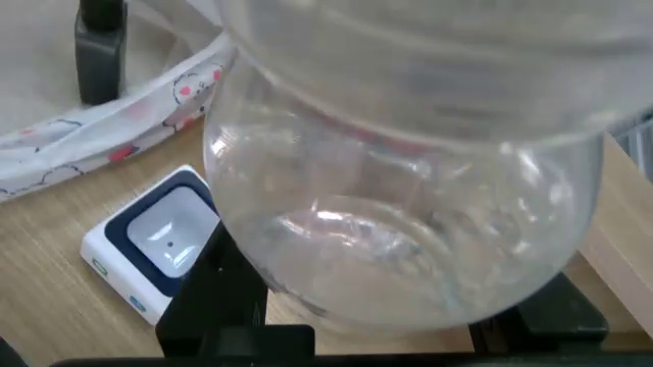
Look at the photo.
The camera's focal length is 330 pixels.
Measured from the camera, the closer of the spot at (140, 223) and the spot at (179, 107) is the spot at (140, 223).
In the real scene, the spot at (119, 25) and the spot at (37, 172) are separated by 15cm, point to point.
The camera sees the spot at (146, 318) at a depth of 31cm.
The distance between the lens and the spot at (37, 172) is 28cm.
